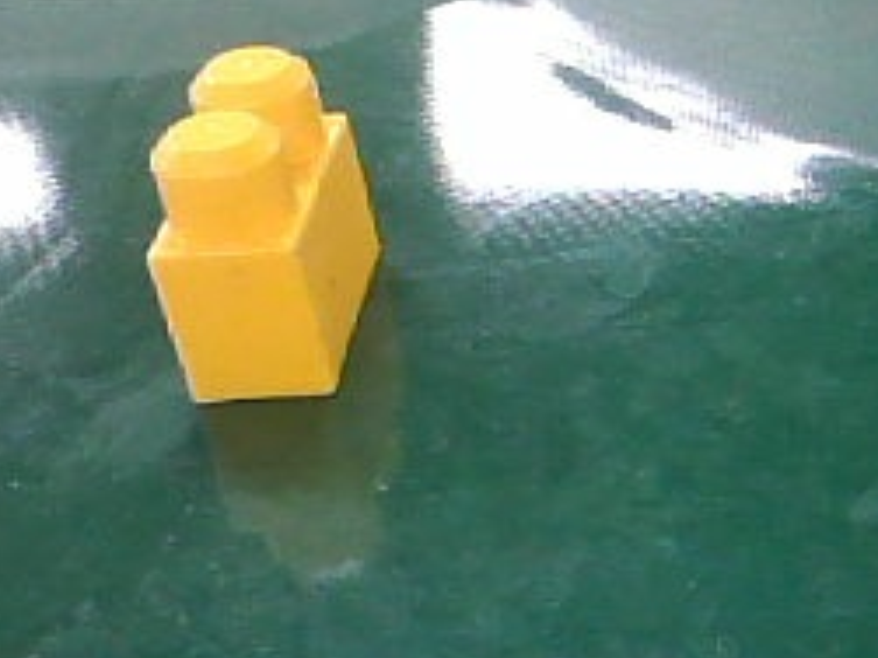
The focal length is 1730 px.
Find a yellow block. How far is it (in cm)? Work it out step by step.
Position in the image: (267, 243)
Edge pixels: (249, 47), (274, 396)
Span in the image = sqrt((274 - 249)**2 + (396 - 47)**2) = 350 px
Physical span ~ 7.5 cm
Depth = focal length * physical span / span in the image = 1730 * 7.5 / 350 = 37.1 cm
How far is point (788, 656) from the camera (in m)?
0.294
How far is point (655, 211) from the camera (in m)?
0.413
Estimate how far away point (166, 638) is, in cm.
31.1
